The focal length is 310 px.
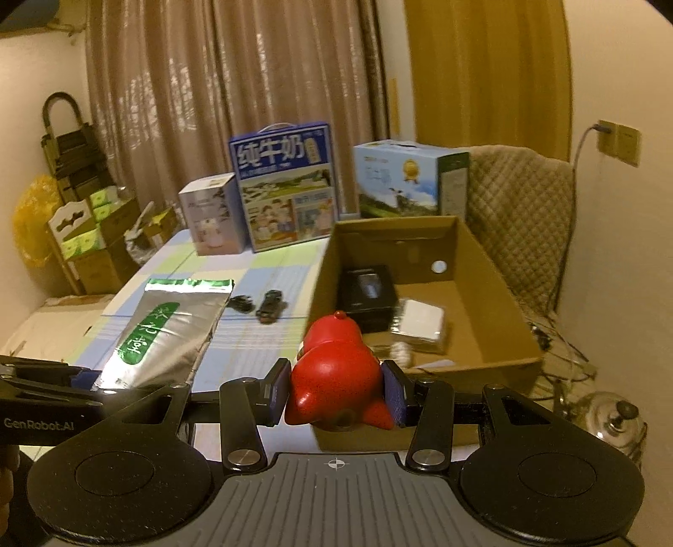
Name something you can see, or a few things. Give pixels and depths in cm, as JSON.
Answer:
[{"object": "open cardboard box", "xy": [496, 295], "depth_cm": 33.7}, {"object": "white packet", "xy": [420, 322], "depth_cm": 42.0}, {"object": "white carton", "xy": [213, 214], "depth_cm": 69.5}, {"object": "red figurine", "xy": [337, 370], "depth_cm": 12.1}]

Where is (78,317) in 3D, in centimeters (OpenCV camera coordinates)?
(-117.8, 12.0, 108.3)

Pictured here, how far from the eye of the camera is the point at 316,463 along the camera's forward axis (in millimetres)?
57

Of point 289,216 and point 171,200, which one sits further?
point 171,200

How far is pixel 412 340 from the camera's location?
0.41 meters

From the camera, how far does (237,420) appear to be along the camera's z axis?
0.236ft

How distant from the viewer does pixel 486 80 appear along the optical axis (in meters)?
0.63

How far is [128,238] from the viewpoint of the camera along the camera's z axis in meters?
1.18

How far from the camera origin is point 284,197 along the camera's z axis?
0.69 m

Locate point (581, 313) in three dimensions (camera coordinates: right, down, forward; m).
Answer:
(0.742, 0.066, 0.740)

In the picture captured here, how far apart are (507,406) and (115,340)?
2.165ft

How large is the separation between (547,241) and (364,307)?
2.310 ft

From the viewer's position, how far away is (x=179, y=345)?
170 mm

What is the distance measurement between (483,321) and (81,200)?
213.0 centimetres

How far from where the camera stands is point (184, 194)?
2.208 ft

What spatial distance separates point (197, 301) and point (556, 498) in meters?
0.21

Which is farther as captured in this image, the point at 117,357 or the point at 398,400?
the point at 117,357

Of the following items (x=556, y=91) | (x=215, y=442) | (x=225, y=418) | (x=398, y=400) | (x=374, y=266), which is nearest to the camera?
(x=225, y=418)
